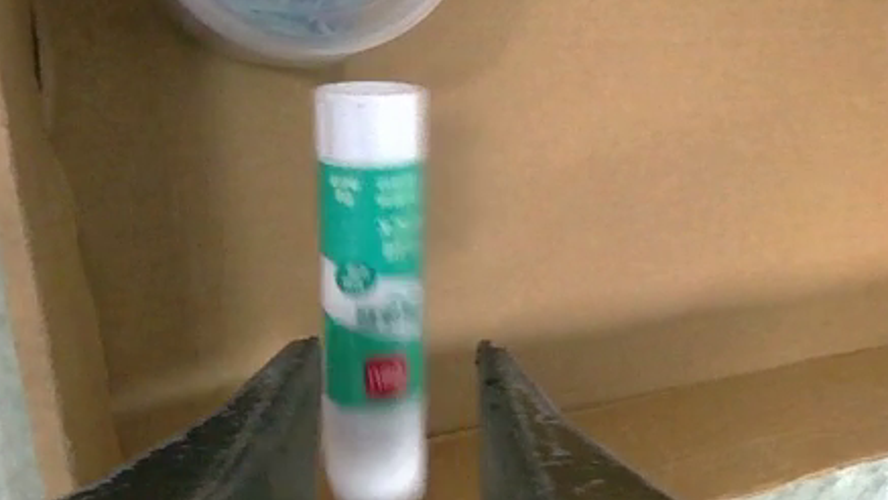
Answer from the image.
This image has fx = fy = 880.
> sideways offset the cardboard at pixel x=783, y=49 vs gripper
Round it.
10 cm right.
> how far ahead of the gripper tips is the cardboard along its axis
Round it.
Approximately 12 cm.
